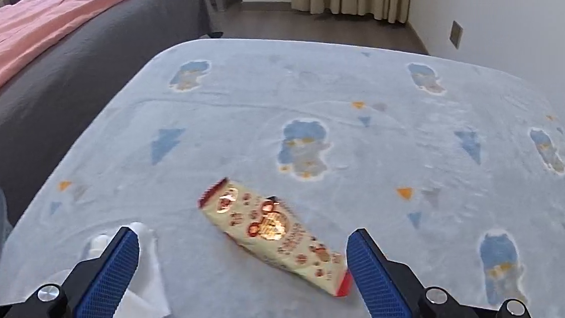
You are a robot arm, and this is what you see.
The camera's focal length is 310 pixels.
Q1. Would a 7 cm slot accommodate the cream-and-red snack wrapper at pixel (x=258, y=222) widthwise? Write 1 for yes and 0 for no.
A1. 1

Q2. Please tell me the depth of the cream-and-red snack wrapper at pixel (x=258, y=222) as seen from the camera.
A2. 0.216 m

